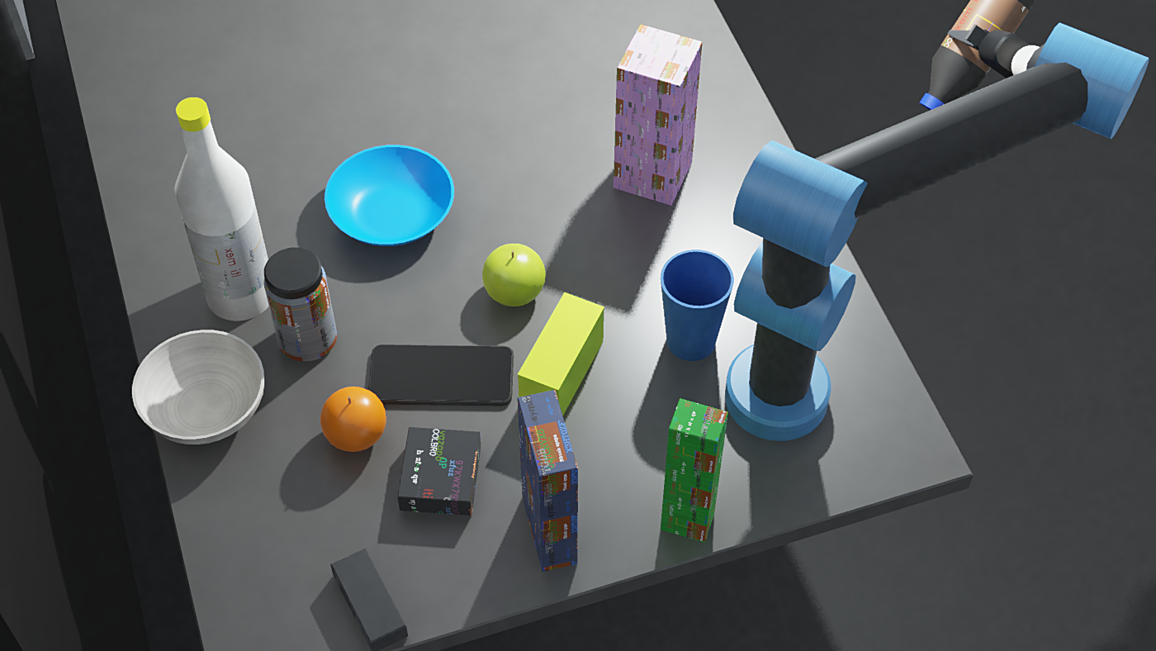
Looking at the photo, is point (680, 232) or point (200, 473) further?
point (680, 232)

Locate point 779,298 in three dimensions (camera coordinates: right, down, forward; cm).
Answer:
(19.1, -2.6, 162.8)

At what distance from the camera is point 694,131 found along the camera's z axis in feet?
6.728

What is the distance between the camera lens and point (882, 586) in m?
2.476

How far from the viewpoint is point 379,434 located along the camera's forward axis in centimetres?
176.5

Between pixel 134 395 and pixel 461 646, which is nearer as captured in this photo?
pixel 134 395

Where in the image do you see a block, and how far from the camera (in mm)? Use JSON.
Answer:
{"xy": [563, 350], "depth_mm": 1787}

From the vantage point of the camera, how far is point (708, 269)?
181.7 centimetres

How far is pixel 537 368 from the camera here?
1774mm

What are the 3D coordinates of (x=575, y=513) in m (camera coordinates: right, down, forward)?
(-0.002, 0.179, 1.628)

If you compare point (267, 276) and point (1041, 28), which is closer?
point (267, 276)

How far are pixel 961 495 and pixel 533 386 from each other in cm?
102.3

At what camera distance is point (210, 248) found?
1.783 meters

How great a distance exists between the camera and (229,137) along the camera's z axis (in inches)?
80.46

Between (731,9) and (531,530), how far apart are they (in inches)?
65.66

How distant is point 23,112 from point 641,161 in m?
1.249

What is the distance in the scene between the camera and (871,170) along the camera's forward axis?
152.1cm

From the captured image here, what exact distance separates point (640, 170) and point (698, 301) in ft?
0.620

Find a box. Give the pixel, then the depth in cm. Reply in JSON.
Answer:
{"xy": [656, 113], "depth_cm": 186.9}
